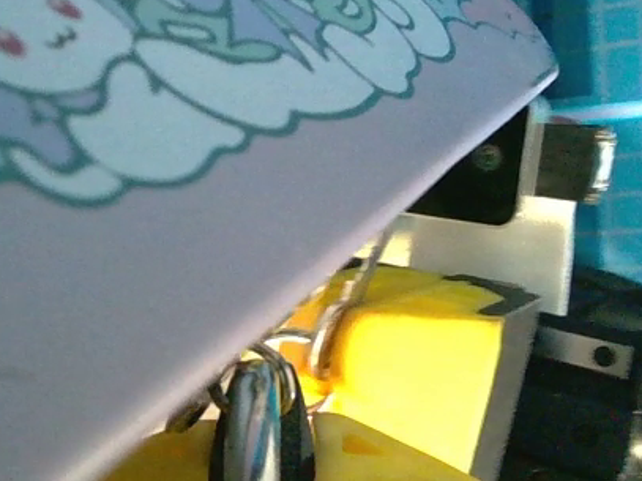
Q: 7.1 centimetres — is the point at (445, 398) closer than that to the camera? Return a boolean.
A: False
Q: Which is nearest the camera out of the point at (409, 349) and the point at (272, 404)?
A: The point at (272, 404).
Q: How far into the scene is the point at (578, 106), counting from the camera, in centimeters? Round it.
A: 63 centimetres.
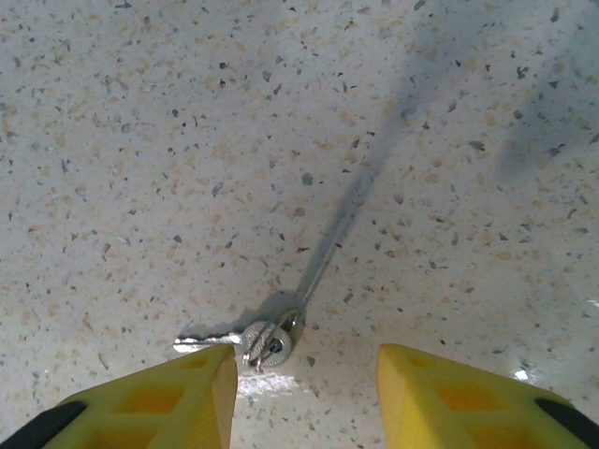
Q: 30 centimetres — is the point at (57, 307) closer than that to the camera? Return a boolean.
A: True
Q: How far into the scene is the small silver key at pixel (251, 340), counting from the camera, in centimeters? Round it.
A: 12 centimetres.
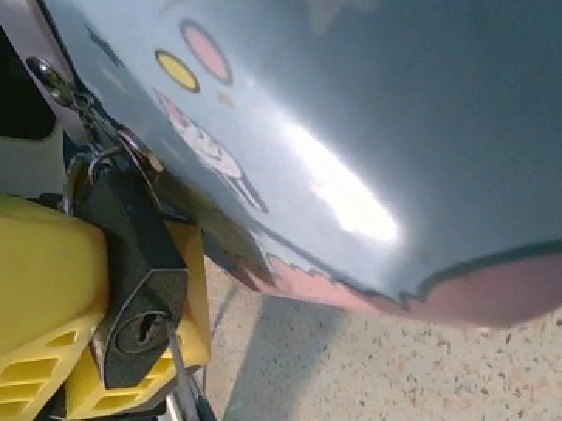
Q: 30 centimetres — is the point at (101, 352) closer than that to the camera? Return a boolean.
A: True
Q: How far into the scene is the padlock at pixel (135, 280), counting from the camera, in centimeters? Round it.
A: 10 centimetres.
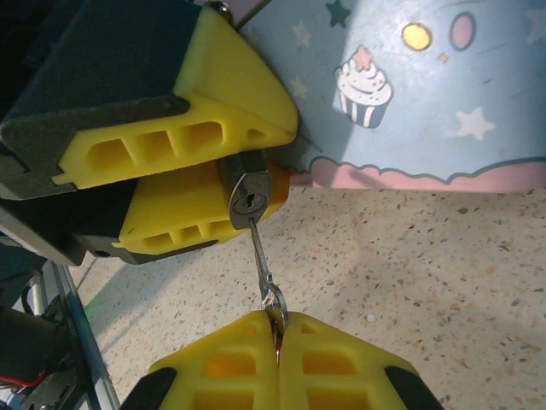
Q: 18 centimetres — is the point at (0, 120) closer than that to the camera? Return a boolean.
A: True
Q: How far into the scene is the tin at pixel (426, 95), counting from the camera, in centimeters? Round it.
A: 7 centimetres.
